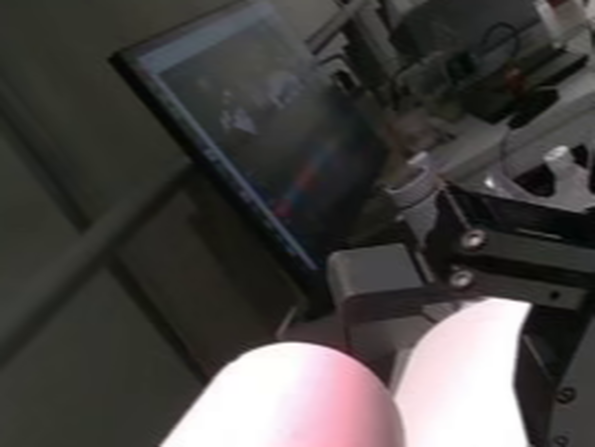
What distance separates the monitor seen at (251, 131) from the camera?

1.16 m

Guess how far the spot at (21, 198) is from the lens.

1.32 m

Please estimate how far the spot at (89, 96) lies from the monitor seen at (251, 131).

0.56 m

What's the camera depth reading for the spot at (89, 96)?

1.61 m

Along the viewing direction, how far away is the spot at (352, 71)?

2.55 m

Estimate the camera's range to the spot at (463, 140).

1.59 m

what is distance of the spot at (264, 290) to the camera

1.39 m

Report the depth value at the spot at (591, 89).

1.43 m

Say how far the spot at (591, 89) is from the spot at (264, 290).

0.64 m

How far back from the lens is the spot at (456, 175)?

1.48 m

